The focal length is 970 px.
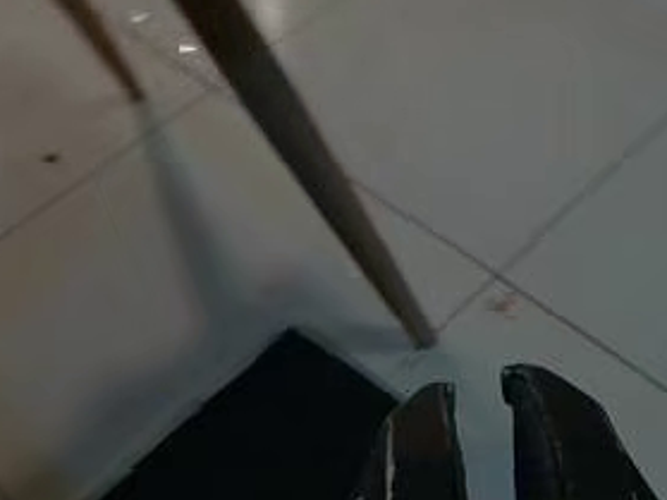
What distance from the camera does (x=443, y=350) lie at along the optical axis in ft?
3.266

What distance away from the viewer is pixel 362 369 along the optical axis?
0.999 metres

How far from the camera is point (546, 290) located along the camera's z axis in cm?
101.5

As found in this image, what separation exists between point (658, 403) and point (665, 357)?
0.051m

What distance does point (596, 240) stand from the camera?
1039 millimetres

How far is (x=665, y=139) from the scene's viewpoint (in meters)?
1.106

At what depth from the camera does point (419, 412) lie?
9.5 centimetres

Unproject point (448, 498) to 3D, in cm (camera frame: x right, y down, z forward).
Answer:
(1.0, 2.1, 8.2)

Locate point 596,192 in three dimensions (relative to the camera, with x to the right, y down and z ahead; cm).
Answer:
(29.7, -6.6, 108.1)

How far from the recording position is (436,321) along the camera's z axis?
40.33 inches

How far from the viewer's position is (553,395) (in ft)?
0.306

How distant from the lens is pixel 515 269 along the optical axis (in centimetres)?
104.3

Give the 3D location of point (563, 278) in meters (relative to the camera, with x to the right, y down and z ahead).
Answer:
(0.244, 0.029, 1.018)

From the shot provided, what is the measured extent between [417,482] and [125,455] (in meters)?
0.959
